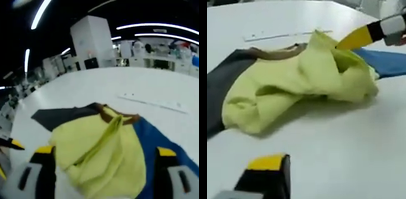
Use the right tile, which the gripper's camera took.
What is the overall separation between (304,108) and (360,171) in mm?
125

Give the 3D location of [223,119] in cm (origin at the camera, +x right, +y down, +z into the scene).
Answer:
(-11.9, 3.0, 22.7)

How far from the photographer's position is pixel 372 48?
484 mm

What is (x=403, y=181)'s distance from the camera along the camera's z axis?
170 millimetres

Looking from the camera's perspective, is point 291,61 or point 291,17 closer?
point 291,61

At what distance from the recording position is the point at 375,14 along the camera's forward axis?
361.8cm

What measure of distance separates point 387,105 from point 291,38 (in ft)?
1.074

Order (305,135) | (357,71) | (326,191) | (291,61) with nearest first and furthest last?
(326,191) < (305,135) < (357,71) < (291,61)

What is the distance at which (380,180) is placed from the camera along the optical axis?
17.5 cm

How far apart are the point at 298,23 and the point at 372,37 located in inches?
17.27

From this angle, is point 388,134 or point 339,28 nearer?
point 388,134

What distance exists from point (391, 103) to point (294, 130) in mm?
177

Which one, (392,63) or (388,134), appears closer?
(388,134)

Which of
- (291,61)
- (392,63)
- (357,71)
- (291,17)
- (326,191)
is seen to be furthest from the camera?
(291,17)

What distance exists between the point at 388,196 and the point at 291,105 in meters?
0.169

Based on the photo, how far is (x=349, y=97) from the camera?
25.4cm

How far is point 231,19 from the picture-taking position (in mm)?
608

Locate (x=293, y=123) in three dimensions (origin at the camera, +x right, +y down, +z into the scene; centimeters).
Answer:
(-1.9, 3.2, 24.3)

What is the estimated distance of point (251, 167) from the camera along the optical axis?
10.1 centimetres

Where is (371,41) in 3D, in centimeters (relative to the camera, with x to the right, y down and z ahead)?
(9.1, -8.5, 23.2)

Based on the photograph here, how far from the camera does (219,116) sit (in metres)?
0.233

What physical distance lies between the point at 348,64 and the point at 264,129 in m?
0.165

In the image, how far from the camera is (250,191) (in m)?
0.077
